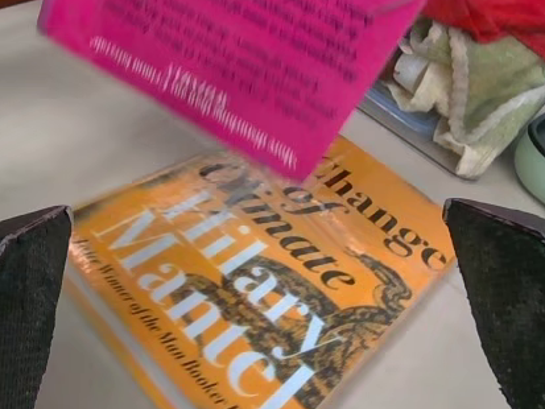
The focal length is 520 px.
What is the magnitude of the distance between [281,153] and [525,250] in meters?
0.187

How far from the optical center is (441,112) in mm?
460

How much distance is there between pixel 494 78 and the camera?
43.2 cm

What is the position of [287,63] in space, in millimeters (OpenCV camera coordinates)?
(6, -64, 233)

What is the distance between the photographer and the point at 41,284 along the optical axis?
0.084 m

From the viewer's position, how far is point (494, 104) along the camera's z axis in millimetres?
439

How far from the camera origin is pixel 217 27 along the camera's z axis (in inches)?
9.15

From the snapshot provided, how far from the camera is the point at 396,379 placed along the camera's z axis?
30.5 cm

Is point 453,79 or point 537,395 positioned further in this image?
point 453,79

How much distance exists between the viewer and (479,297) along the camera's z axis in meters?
0.094

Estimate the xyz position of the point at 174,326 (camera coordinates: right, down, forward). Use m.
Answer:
(-0.047, 0.058, 0.247)

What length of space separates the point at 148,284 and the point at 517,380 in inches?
7.91

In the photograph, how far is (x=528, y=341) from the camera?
80 millimetres

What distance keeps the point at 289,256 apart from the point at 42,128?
19.1 cm

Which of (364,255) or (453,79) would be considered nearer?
(364,255)

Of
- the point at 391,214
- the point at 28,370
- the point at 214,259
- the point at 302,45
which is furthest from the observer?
the point at 391,214

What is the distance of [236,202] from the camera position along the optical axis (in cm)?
31.9

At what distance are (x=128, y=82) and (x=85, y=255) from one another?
0.091 metres

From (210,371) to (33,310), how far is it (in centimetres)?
16.9

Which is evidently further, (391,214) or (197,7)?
(391,214)

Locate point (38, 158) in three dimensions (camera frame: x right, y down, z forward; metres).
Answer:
(-0.153, -0.029, 0.323)

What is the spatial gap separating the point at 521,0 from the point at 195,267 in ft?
1.328

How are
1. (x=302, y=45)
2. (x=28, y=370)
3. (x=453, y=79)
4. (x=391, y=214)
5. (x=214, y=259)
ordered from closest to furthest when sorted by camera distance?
1. (x=28, y=370)
2. (x=302, y=45)
3. (x=214, y=259)
4. (x=391, y=214)
5. (x=453, y=79)
